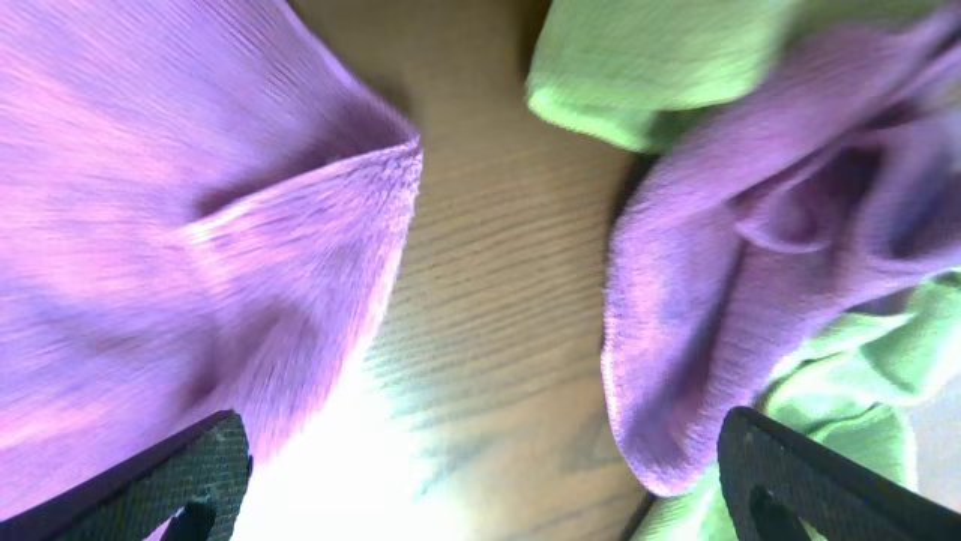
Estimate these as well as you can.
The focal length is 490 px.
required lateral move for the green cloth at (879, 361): right
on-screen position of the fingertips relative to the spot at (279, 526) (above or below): above
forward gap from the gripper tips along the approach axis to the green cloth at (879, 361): 13 cm
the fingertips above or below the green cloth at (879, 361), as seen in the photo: below
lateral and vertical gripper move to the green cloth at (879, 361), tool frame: right by 20 cm; down by 7 cm
